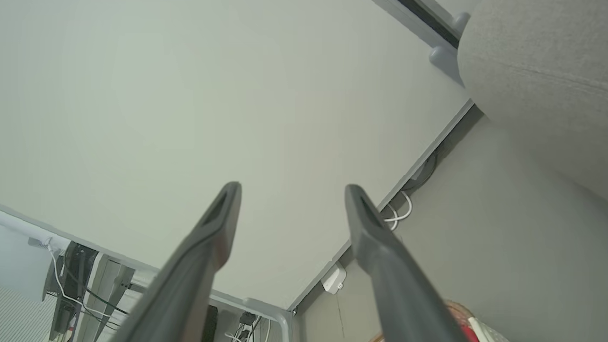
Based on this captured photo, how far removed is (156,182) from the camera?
70.0 centimetres

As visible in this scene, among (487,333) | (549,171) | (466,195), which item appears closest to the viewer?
(487,333)

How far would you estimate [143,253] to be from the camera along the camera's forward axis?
80.2 centimetres

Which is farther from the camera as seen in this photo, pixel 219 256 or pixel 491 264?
pixel 491 264

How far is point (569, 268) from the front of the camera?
40.6cm

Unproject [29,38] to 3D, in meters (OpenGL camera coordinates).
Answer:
(-0.594, 0.288, -0.524)

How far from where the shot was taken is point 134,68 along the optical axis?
57.2 cm

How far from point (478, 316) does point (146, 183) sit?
82.2cm

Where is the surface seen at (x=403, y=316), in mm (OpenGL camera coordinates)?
(23, -34, -60)

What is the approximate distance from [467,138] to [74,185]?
1078 millimetres

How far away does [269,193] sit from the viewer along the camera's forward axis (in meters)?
0.741

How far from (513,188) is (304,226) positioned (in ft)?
1.710

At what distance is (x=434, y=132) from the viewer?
2.295 ft

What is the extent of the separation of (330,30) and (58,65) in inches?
23.99

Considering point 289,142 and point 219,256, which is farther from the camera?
point 289,142

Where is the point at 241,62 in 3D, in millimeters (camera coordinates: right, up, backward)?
(-140, 243, -586)

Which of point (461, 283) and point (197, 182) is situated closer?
point (461, 283)

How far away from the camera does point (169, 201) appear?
0.727 meters

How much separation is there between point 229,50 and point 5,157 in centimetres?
66.2

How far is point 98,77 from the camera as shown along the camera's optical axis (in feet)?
1.880

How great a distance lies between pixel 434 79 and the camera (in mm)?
641

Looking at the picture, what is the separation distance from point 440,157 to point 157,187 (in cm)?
80.6

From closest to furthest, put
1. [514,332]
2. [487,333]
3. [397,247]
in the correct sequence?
[397,247], [487,333], [514,332]
